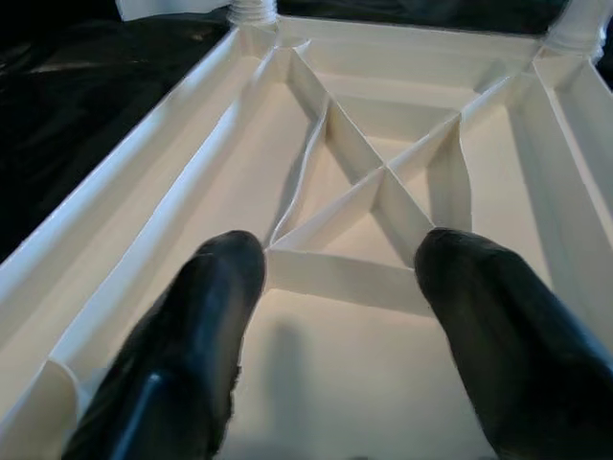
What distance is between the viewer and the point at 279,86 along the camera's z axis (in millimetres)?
283

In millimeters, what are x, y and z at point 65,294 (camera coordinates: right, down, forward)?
(-96, 25, 152)

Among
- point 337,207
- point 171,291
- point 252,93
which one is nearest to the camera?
point 171,291

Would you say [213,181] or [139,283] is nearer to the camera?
[139,283]

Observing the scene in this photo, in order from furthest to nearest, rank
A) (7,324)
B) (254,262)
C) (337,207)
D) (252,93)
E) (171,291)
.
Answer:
(252,93) > (337,207) > (7,324) > (254,262) > (171,291)

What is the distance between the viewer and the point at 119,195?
19.0 cm

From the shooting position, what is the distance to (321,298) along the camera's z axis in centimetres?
15.9

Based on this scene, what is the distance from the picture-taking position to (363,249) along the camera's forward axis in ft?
0.59

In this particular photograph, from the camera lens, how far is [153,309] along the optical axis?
6.6 cm

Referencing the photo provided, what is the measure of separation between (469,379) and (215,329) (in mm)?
51

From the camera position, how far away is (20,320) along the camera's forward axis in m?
0.14

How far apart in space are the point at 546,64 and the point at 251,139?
0.21m

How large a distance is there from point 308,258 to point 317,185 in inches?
2.79

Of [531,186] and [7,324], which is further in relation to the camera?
[531,186]

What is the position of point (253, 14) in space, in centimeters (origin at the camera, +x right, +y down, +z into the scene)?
(-4.4, -16.5, 29.6)

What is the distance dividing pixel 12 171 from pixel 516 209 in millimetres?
293

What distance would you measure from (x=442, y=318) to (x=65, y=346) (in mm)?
118

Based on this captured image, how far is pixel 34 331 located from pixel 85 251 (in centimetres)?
3.9

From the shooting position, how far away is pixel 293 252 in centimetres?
14.9

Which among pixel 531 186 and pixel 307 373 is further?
pixel 531 186

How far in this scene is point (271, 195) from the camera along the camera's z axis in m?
0.20

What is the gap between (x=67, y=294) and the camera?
0.498 feet

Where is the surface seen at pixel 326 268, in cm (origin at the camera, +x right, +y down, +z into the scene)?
(0.6, 1.5, 15.0)
